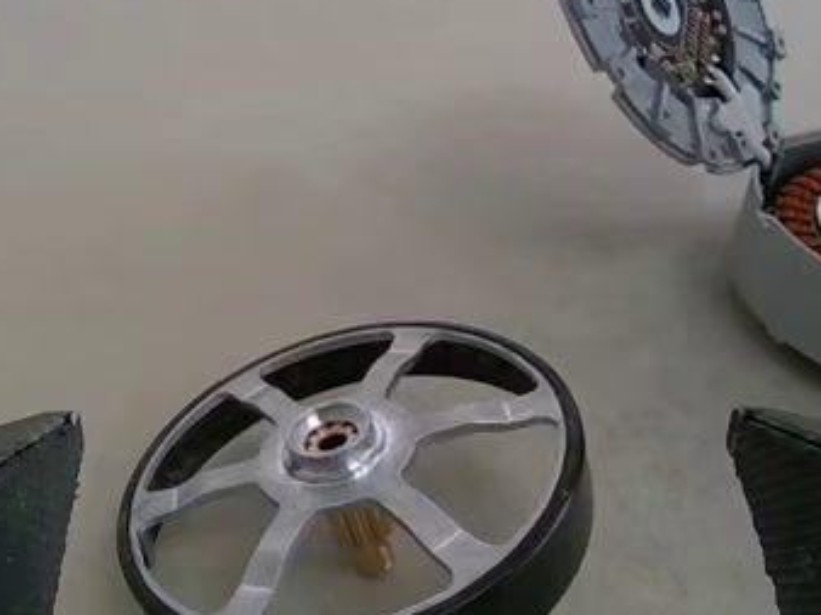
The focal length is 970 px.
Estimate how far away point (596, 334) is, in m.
0.23
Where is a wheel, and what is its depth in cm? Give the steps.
Location: (338, 438)
Opposite edges: (135, 594), (585, 444)
Span in pixels = √((585 - 135)² + (594 - 444)²) = 474 px
Actual span ≈ 7.6 cm
Depth = focal length × actual span / span in pixels = 970 × 7.6 / 474 = 15.6 cm
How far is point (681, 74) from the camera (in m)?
0.24
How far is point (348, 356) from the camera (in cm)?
19.5
